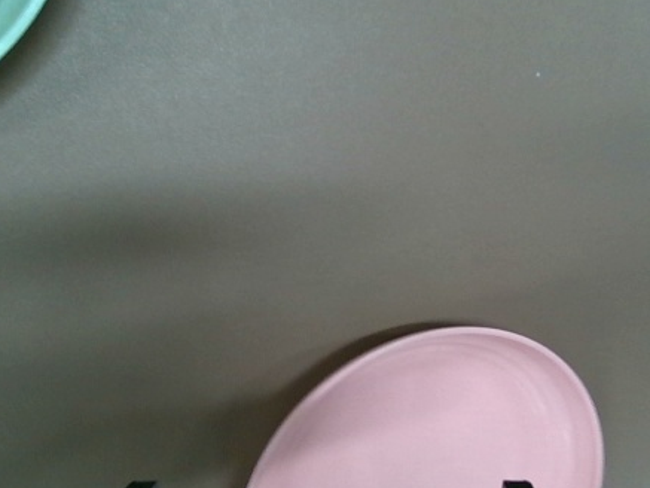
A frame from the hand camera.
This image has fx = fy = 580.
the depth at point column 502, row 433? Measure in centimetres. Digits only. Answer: 29.9
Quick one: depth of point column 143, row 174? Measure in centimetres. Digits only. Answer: 23.3
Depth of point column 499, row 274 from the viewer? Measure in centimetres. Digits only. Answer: 28.5
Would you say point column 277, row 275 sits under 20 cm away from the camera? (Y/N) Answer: N
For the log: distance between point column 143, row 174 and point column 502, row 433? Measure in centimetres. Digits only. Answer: 22.0
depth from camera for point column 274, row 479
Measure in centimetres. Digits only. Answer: 26.1
